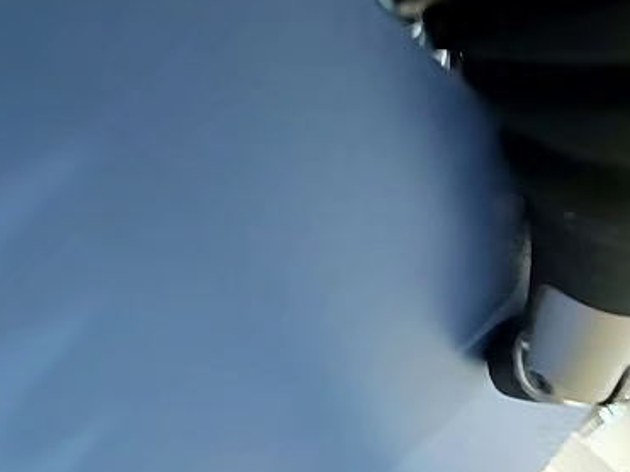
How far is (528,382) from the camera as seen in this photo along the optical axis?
0.102 meters

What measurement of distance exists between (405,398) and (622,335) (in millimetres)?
42

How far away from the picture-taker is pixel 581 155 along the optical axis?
6.5 centimetres

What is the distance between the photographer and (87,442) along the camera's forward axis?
70mm

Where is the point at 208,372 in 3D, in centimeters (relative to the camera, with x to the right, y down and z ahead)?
(-1.5, 1.9, 7.3)

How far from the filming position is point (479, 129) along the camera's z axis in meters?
0.074

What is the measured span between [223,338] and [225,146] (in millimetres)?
25

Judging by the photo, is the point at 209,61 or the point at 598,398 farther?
the point at 598,398

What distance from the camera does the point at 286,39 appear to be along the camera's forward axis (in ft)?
0.197

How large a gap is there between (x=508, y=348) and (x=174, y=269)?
0.223 feet

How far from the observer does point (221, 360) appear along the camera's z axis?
0.239ft

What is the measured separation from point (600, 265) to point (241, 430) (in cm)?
5.8

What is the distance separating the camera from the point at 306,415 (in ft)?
0.293

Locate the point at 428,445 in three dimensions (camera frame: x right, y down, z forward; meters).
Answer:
(0.026, 0.048, 0.117)

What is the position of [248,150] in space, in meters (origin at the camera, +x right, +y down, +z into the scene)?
(-0.009, -0.012, 0.076)

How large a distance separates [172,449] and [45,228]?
3.9 cm

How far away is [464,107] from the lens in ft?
0.235

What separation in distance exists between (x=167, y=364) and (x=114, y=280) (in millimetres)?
14

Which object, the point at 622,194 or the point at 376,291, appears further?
the point at 376,291

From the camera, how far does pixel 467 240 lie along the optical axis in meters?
0.098
